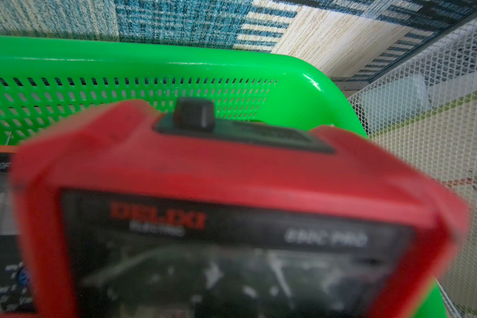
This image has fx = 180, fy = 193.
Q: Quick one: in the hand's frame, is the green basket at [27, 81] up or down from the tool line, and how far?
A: 0.073 metres up
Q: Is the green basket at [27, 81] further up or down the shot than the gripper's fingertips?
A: Up
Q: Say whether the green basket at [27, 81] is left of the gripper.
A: Yep
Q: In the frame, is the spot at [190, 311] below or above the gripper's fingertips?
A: Below
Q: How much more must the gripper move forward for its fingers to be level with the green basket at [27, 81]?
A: Approximately 0.061 metres
